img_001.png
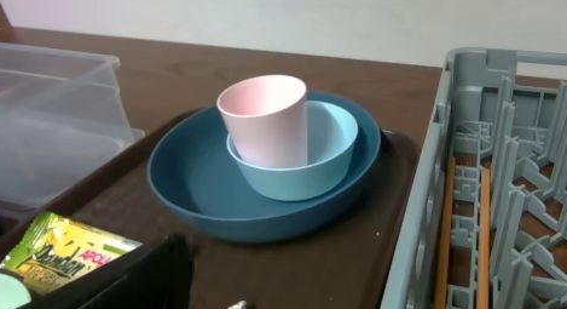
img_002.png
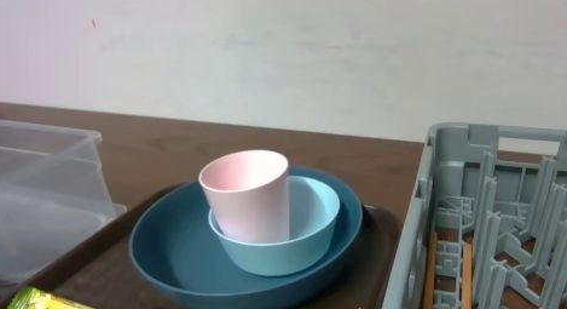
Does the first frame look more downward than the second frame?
Yes.
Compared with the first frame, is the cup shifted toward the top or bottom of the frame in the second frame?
Bottom.
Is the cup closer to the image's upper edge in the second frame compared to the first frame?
No.
